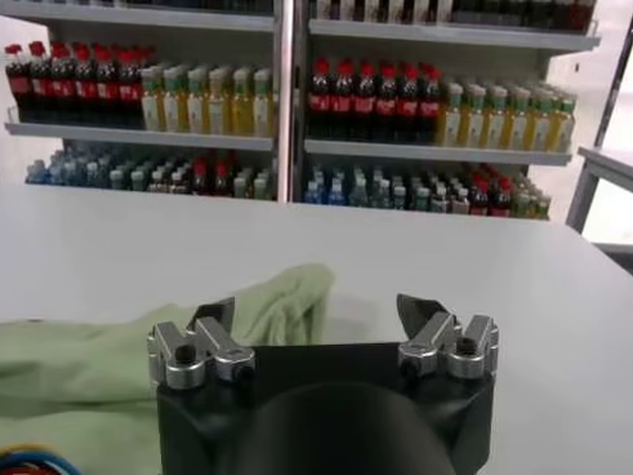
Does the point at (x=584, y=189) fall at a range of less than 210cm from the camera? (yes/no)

yes

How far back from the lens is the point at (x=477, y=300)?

41.0cm

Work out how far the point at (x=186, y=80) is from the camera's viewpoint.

136.0cm

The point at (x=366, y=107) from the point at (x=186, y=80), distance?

58.4cm

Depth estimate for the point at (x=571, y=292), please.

43.1cm

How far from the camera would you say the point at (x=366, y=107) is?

133.2cm

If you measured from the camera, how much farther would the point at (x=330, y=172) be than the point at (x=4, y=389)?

129.6cm

